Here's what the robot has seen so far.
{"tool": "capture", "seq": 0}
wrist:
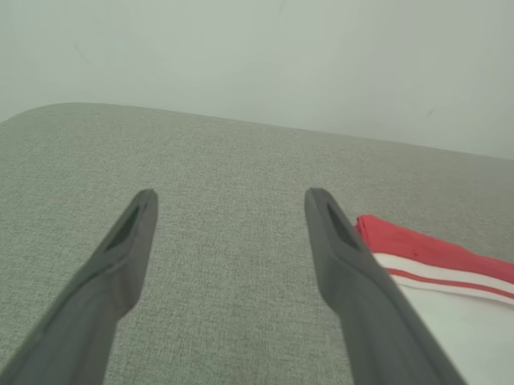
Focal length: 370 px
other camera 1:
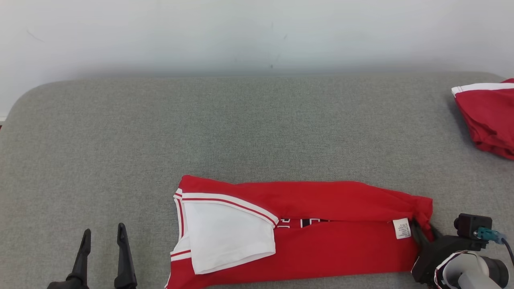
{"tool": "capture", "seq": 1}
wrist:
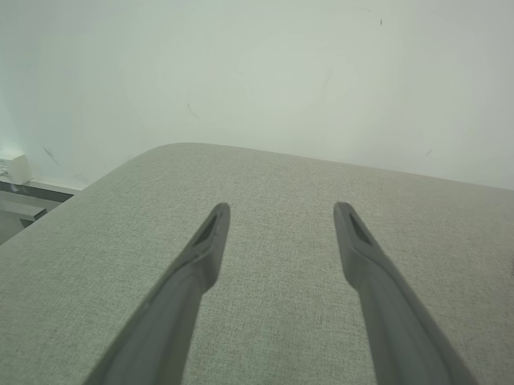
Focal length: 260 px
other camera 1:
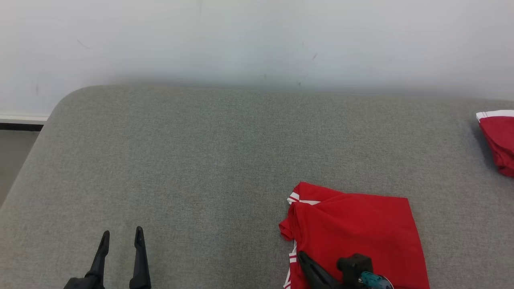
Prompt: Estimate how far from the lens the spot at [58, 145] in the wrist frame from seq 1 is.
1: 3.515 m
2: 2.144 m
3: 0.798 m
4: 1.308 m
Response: 3

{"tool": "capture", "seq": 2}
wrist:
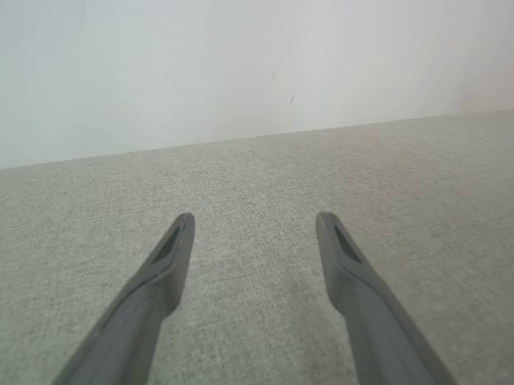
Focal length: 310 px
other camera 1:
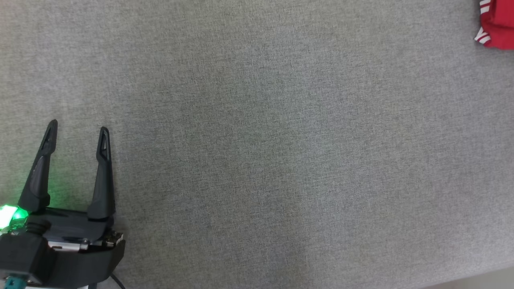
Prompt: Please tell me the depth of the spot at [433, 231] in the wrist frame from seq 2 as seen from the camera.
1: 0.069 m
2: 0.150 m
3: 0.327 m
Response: 2

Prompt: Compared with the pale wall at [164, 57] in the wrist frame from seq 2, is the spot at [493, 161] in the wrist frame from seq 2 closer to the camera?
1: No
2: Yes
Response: 2

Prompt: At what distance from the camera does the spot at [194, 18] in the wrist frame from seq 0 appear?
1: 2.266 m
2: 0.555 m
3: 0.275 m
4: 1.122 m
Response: 2

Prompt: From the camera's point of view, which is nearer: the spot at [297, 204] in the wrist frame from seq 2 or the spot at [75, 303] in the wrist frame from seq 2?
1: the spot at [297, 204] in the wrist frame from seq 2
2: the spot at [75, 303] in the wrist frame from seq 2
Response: 2

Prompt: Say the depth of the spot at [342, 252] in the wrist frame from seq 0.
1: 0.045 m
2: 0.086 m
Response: 2

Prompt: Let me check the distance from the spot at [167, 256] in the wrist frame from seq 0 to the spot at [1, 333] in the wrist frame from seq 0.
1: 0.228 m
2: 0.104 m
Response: 2

